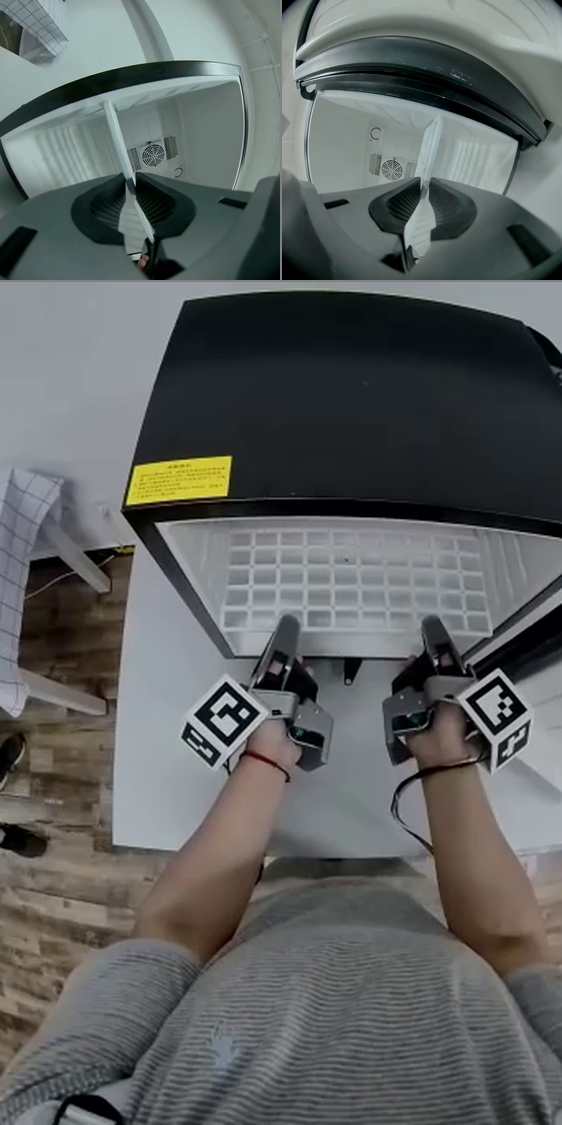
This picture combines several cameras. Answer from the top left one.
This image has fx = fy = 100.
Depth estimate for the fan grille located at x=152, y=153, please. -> 32.8 centimeters or so.
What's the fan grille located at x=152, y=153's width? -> I'd estimate 8.4 centimeters.
